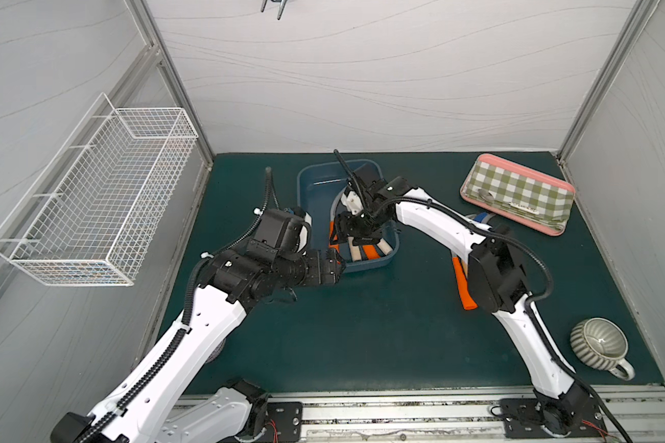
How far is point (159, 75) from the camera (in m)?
0.990
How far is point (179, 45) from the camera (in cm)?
96.2
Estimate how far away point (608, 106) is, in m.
1.072
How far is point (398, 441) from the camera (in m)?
0.736
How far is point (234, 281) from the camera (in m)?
0.501
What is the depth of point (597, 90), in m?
1.058
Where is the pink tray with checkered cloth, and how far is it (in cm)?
(522, 193), 113.2 cm
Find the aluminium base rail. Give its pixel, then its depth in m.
(522, 416), 0.751 m
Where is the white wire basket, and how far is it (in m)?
(90, 215), 0.690 m
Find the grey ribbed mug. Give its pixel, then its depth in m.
(600, 342), 0.849 m
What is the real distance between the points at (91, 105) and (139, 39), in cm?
29.4
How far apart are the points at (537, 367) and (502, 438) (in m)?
0.212
